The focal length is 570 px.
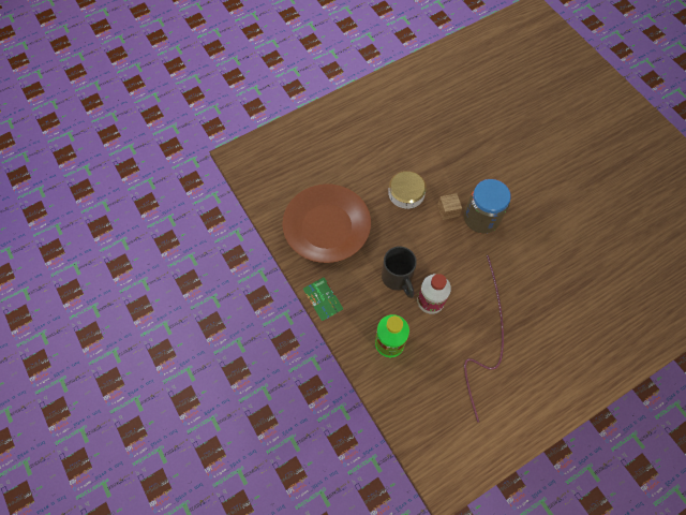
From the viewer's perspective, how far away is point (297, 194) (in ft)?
4.311

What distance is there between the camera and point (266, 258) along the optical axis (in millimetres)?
2014

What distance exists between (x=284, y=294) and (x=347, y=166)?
712mm

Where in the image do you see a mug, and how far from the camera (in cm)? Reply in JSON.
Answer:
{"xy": [399, 265], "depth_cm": 126.3}

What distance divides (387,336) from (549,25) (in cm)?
102.4

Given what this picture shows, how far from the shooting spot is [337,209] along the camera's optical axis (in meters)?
1.320

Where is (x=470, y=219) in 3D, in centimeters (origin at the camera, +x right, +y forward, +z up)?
(28.2, 127.3, 8.5)

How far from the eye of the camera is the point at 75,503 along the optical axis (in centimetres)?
169.3

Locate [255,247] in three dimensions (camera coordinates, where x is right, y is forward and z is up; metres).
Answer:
(-0.310, 2.031, 0.036)

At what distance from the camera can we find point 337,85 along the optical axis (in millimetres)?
2325

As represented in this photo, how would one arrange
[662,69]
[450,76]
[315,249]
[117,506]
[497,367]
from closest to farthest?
[497,367], [315,249], [450,76], [117,506], [662,69]

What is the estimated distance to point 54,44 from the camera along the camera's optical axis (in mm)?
2418

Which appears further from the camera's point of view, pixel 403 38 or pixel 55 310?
pixel 403 38

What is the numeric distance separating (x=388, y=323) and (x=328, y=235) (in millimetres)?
304

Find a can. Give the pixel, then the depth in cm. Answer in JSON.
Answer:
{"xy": [406, 189], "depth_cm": 130.6}

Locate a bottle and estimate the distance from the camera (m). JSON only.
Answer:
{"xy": [433, 293], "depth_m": 1.139}

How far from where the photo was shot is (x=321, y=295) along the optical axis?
123.8 centimetres

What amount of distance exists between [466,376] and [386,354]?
16.9 centimetres

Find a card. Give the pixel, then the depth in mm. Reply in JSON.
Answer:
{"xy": [323, 298], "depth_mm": 1235}

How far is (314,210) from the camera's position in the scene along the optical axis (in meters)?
1.319

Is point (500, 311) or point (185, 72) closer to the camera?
point (500, 311)
